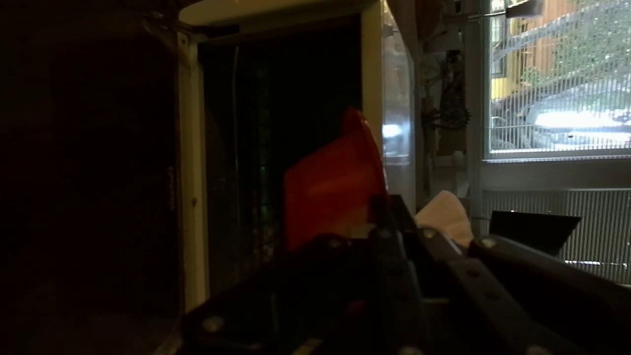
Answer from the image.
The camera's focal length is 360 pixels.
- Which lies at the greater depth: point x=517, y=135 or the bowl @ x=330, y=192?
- point x=517, y=135
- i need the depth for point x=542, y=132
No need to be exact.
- 2.1 m
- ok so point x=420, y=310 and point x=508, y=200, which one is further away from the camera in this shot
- point x=508, y=200
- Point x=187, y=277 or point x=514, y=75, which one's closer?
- point x=187, y=277
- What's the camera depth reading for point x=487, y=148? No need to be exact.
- 2.1 m
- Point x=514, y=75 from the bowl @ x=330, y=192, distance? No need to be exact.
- 2.2 m
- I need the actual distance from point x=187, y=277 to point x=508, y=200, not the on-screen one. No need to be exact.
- 2.2 m
